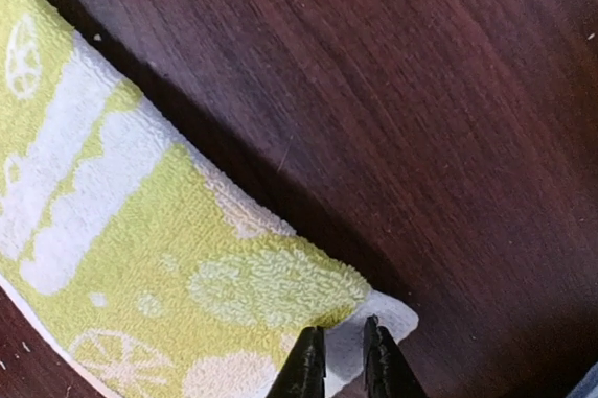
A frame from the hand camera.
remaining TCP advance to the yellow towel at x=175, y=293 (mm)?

10 millimeters.

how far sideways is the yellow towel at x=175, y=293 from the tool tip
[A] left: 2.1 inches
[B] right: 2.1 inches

A

